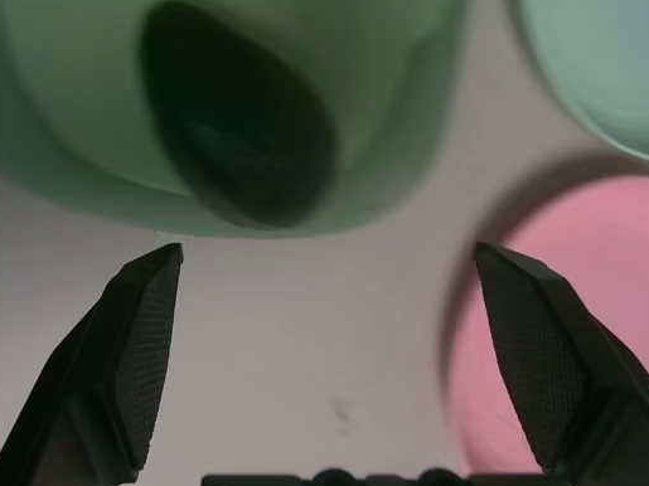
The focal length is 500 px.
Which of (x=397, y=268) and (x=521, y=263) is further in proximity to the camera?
(x=397, y=268)

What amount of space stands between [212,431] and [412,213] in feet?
0.444

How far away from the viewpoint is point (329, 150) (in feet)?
0.714

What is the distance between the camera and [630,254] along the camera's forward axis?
0.890 ft

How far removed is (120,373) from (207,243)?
0.132 metres

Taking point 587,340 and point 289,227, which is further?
point 289,227

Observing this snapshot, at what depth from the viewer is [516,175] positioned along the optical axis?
24.6 cm

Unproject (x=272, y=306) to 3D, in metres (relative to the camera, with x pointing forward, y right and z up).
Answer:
(0.222, -0.023, -0.028)

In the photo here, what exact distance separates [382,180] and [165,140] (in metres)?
0.096

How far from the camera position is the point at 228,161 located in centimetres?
20.6

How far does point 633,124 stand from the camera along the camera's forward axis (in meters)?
0.255

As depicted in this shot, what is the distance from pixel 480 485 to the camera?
6.5cm

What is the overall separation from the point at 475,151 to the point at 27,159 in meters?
0.194

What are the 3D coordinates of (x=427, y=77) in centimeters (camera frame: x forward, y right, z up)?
(22.3, 4.6, 7.4)

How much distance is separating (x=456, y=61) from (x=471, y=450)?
0.193 meters

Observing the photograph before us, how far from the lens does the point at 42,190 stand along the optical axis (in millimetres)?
187

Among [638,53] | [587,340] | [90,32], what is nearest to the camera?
[587,340]

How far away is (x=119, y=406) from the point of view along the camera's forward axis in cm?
7.9

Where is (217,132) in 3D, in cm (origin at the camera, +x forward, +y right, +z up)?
(20.2, -4.5, 4.6)

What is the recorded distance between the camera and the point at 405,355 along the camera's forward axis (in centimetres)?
24.5

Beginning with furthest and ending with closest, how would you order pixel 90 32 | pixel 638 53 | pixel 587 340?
pixel 638 53 > pixel 90 32 > pixel 587 340

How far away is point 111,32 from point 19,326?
124mm
